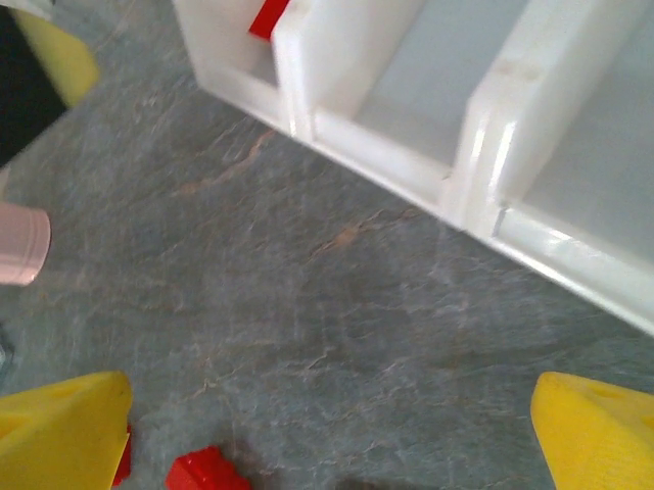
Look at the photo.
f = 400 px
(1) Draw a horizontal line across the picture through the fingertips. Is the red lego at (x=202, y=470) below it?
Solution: Yes.
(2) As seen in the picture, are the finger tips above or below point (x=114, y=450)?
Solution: In the picture, the finger tips are above point (x=114, y=450).
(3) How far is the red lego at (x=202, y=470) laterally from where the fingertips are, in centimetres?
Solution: I'd say 8.2 centimetres to the left.
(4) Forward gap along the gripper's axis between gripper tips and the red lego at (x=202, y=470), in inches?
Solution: I'd say 3.7 inches.
